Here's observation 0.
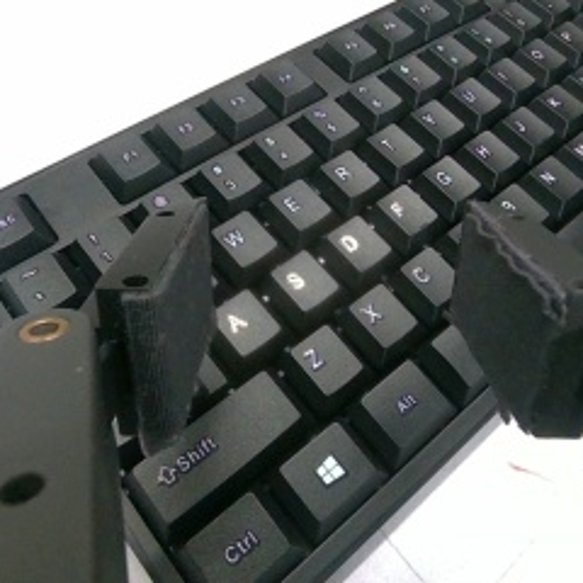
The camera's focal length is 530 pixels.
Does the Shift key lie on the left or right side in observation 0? Left.
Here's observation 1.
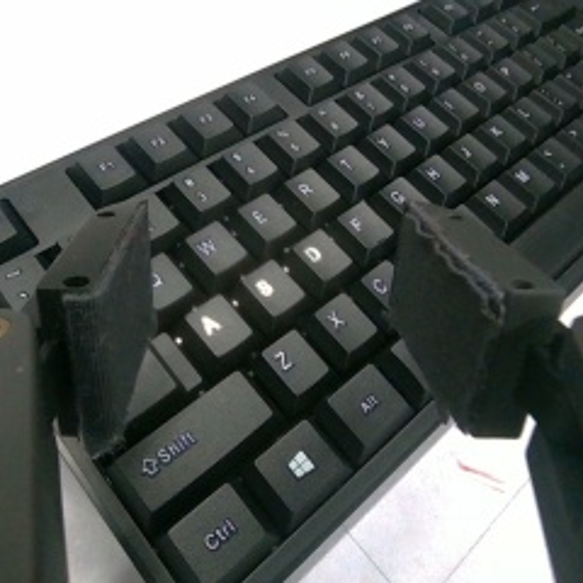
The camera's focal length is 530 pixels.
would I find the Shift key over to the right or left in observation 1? Left.
